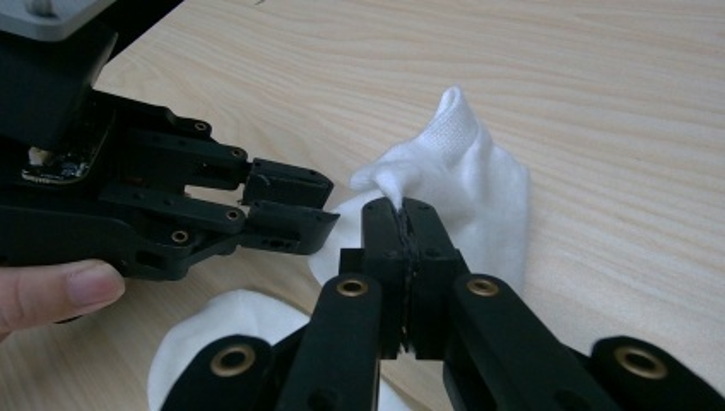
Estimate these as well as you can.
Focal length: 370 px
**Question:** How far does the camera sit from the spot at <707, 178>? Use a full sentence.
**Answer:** The distance from the camera to the spot at <707, 178> is 6.5 inches.

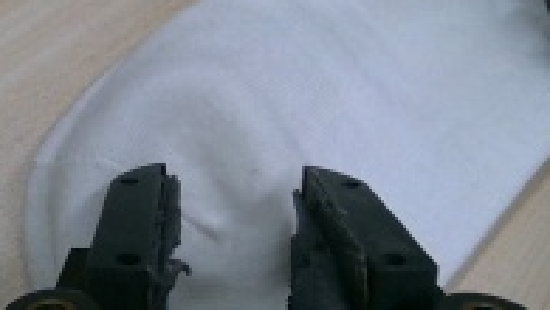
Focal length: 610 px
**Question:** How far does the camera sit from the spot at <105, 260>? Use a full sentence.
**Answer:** The distance from the camera to the spot at <105, 260> is 2.8 inches.

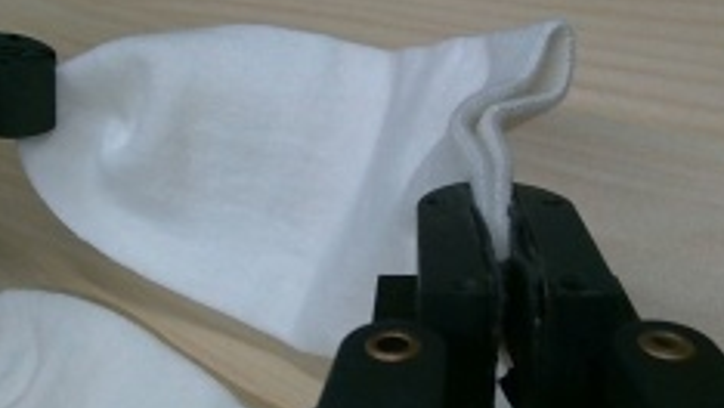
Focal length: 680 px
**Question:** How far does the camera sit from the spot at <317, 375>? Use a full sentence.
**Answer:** The distance from the camera to the spot at <317, 375> is 6.7 inches.

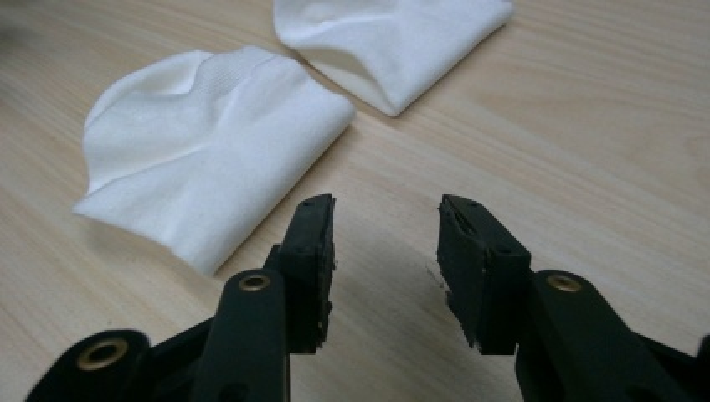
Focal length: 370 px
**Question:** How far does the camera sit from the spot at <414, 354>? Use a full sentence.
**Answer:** The distance from the camera to the spot at <414, 354> is 4.2 inches.

